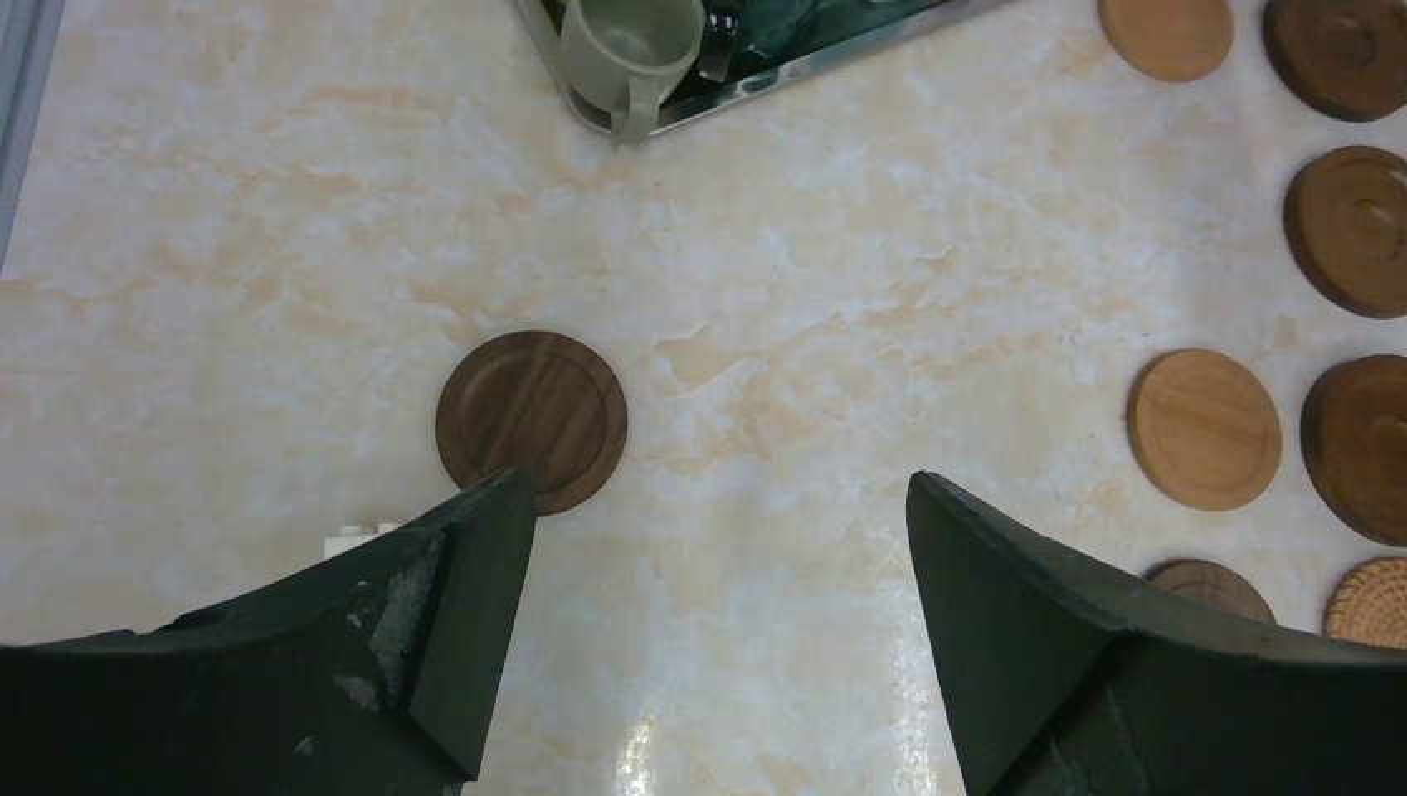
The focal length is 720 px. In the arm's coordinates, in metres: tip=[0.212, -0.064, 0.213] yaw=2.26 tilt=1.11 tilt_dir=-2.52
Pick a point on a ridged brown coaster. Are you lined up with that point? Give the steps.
Ridged brown coaster: pixel (530, 413)
Spot straight below the gripper: (658, 537)
Offset right in the picture ≈ -0.063 m
Offset up in the picture ≈ 0.057 m
Picture right, in the arm's axes = (cos(yaw), sin(yaw)) = (cos(2.26), sin(2.26)) = (-0.636, 0.772)
Picture up, in the arm's axes = (-sin(yaw), cos(yaw)) = (-0.772, -0.636)
Move = offset right × picture right + offset up × picture up = -0.063 × (-0.636, 0.772) + 0.057 × (-0.772, -0.636) = (-0.004, -0.085) m
Target = tip + move = (0.212, -0.064) + (-0.004, -0.085) = (0.208, -0.149) m
Length of the move = √((-0.004)² + (-0.085)²) = 0.085 m
Lined up (within 0.02 m)? 0.085 ≥ 0.02, so no
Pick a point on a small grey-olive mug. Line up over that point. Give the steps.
Small grey-olive mug: pixel (637, 70)
Spot straight below the gripper: (658, 537)
Offset right in the picture ≈ -0.018 m
Offset up in the picture ≈ 0.205 m
Picture right, in the arm's axes = (cos(yaw), sin(yaw)) = (cos(2.26), sin(2.26)) = (-0.636, 0.772)
Picture up, in the arm's axes = (-sin(yaw), cos(yaw)) = (-0.772, -0.636)
Move = offset right × picture right + offset up × picture up = -0.018 × (-0.636, 0.772) + 0.205 × (-0.772, -0.636) = (-0.147, -0.144) m
Target = tip + move = (0.212, -0.064) + (-0.147, -0.144) = (0.065, -0.208) m
Length of the move = √((-0.147)² + (-0.144)²) = 0.206 m
Lined up already (within 0.02 m)? 0.206 ≥ 0.02, so no
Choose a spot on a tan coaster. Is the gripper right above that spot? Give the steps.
Tan coaster: pixel (1203, 423)
Spot straight below the gripper: (658, 537)
Offset right in the picture ≈ 0.298 m
Offset up in the picture ≈ 0.064 m
Picture right, in the arm's axes = (cos(yaw), sin(yaw)) = (cos(2.26), sin(2.26)) = (-0.636, 0.772)
Picture up, in the arm's axes = (-sin(yaw), cos(yaw)) = (-0.772, -0.636)
Move = offset right × picture right + offset up × picture up = 0.298 × (-0.636, 0.772) + 0.064 × (-0.772, -0.636) = (-0.239, 0.189) m
Target = tip + move = (0.212, -0.064) + (-0.239, 0.189) = (-0.027, 0.125) m
Length of the move = √((-0.239)² + 0.189²) = 0.305 m
Lined up (within 0.02 m)? 0.305 ≥ 0.02, so no
